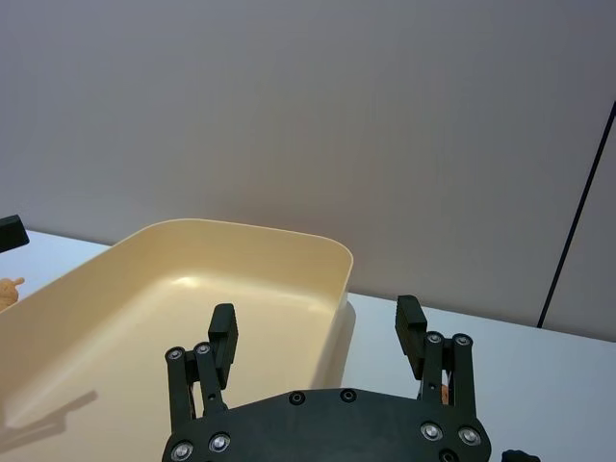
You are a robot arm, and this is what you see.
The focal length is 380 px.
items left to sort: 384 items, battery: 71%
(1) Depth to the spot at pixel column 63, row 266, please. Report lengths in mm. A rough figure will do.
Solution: I'd say 511 mm.
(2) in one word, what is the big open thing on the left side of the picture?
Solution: bin
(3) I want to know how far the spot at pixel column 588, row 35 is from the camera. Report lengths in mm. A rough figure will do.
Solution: The depth is 297 mm.
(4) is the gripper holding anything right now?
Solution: no, nothing between its fingers
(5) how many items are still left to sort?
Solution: 384 items
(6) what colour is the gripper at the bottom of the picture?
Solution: black
